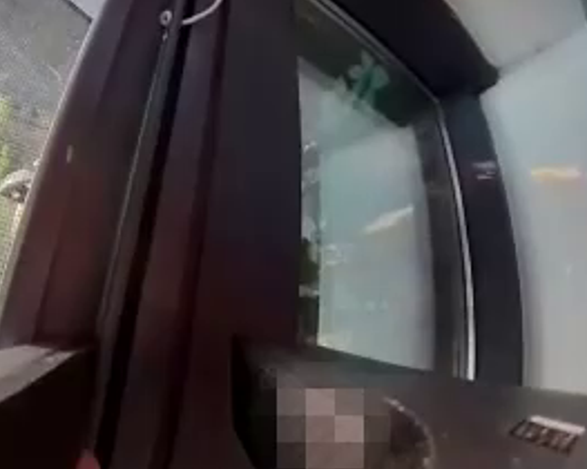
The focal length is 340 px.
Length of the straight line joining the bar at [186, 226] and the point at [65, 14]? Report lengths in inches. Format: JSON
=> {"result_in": 21.6}
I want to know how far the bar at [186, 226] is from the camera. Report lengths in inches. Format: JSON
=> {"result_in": 4.5}
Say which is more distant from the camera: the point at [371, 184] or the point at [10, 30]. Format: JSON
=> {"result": "point at [371, 184]"}
